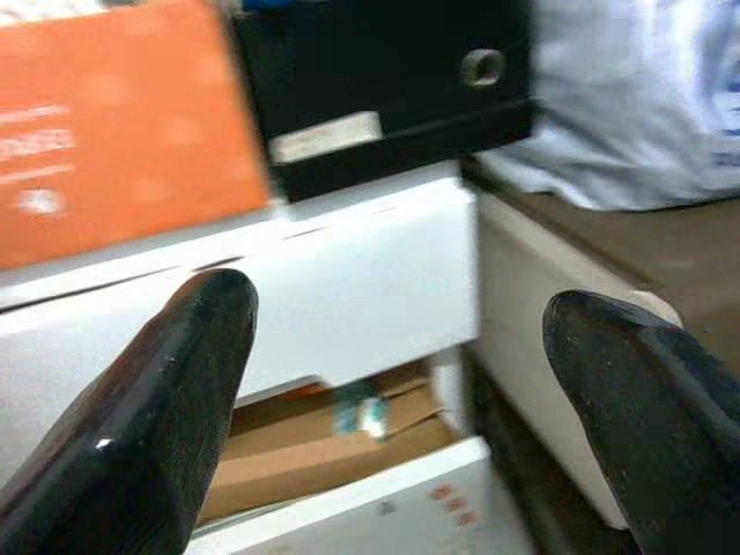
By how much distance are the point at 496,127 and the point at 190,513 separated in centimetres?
34.9

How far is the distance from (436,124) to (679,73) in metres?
0.188

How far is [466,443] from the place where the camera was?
52.9 centimetres

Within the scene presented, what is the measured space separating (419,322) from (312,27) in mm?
253

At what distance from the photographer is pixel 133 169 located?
1.002ft

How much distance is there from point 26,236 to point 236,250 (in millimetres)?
135

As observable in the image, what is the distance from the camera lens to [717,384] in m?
0.061

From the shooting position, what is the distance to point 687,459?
0.061 m

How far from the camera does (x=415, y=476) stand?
520 mm

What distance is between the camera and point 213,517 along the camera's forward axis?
49.1 centimetres

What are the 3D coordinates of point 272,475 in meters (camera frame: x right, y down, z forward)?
(-0.104, 0.204, 0.485)

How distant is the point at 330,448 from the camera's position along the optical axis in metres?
0.501

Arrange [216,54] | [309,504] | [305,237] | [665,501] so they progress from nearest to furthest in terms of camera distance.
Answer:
[665,501]
[216,54]
[305,237]
[309,504]

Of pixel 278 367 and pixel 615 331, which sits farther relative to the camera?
pixel 278 367

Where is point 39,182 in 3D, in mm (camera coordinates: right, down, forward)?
(-210, -61, 295)

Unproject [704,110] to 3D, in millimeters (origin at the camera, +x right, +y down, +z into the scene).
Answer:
(253, -128, 356)

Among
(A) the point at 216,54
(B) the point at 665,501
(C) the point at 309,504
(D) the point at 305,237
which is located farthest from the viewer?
(C) the point at 309,504

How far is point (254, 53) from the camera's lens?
0.284 m

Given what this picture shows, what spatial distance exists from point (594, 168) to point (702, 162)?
0.077 m

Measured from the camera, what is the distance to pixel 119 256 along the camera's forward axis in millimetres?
338

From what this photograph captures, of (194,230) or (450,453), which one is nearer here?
(194,230)

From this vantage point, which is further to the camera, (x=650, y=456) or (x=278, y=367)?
(x=278, y=367)

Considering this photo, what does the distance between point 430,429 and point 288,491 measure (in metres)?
0.170
